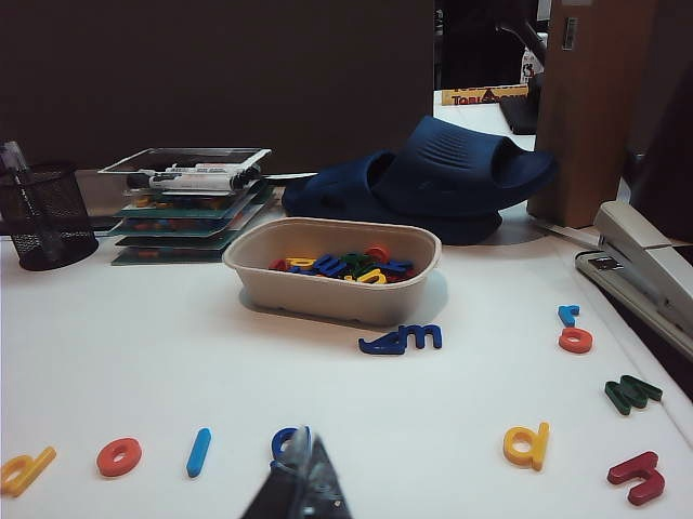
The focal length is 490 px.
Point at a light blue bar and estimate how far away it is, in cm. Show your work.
Position in the image: (198, 452)
Edges: (190, 477), (207, 428)
Span in pixels = √((207 - 190)² + (477 - 428)²) = 52 px
Real span ≈ 3.2 cm
Distance = focal length × real span / span in pixels = 490 × 3.2 / 52 = 30.2 cm
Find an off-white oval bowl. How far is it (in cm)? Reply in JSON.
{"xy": [329, 279], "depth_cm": 38.4}
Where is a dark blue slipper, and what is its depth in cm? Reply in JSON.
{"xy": [433, 178], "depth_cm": 50.3}
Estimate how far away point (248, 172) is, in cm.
57.8
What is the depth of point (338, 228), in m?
0.486
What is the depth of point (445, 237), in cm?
52.3
